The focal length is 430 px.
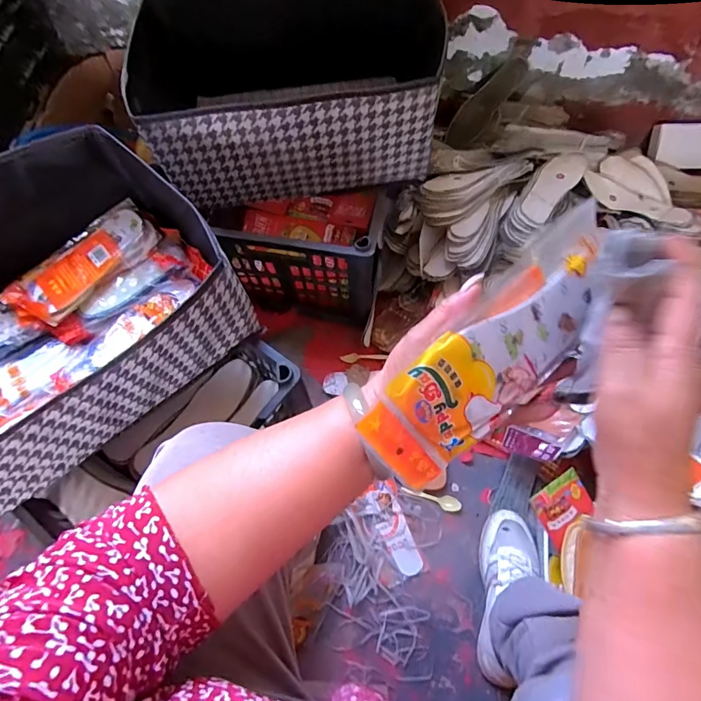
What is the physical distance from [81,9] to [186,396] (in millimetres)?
769

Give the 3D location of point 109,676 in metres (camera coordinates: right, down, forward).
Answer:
(-0.117, 0.158, 0.215)

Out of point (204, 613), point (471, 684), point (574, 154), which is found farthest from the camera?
point (574, 154)

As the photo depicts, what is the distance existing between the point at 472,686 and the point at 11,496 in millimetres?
699

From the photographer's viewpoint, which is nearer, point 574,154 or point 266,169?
point 266,169

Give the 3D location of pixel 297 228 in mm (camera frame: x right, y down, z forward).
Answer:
(-114, -265, 914)

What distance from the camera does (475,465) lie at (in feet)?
2.639

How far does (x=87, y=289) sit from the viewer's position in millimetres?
609

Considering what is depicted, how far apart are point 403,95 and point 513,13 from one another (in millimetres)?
484

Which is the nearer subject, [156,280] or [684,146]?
[156,280]

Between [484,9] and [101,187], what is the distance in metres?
0.785

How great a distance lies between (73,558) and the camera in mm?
248

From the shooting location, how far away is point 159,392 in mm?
541

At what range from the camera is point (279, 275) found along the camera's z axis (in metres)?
0.805

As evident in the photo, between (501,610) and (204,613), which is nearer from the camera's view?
(204,613)

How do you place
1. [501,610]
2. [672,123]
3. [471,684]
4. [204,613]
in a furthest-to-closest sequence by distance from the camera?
[672,123]
[471,684]
[501,610]
[204,613]

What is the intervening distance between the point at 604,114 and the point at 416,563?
3.678 ft

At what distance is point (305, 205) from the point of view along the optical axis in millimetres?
952

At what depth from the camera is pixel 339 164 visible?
64.6 centimetres

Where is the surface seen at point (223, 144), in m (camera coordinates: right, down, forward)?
(-0.176, -0.288, 0.587)

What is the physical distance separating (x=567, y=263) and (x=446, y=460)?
0.163 m

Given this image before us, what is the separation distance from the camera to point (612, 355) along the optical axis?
0.815 ft

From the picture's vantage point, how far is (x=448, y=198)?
76.8 cm
